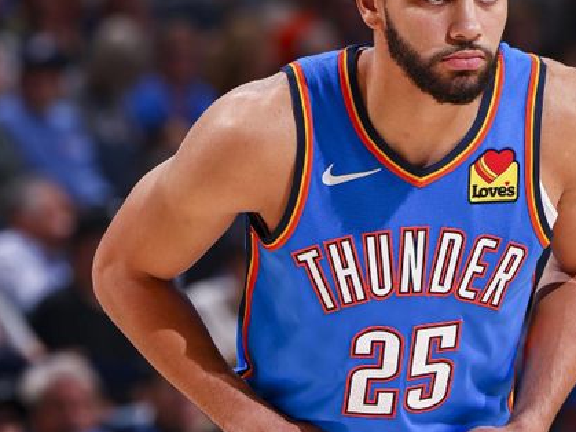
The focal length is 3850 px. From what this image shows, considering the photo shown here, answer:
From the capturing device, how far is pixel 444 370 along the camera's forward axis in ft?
24.2

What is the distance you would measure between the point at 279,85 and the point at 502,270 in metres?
0.56

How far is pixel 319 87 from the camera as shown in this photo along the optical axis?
24.5ft

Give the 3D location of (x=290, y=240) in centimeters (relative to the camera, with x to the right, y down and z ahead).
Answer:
(1, 5, 730)

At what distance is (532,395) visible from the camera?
24.8 feet

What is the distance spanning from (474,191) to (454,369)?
0.34 m

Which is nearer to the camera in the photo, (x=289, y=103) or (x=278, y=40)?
(x=289, y=103)

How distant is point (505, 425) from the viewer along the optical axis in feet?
24.4

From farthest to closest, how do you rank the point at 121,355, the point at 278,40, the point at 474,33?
the point at 278,40 > the point at 121,355 > the point at 474,33

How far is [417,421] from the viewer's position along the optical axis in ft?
24.3

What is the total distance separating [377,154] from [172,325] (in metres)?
0.54

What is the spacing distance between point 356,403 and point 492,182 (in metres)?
0.50

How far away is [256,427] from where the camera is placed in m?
7.32

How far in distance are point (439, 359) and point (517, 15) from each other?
1455 centimetres

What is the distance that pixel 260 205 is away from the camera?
7.31 metres

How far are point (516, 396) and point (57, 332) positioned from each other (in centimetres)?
874

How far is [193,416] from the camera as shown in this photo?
14.9 metres

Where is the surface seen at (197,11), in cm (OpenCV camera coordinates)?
(-54, -121, 2275)

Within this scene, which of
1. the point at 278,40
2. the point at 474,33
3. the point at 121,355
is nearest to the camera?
the point at 474,33

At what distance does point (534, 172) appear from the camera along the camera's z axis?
7495mm

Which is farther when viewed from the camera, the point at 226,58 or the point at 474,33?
the point at 226,58

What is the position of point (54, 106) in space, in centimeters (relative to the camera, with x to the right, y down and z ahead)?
(-116, -54, 1904)
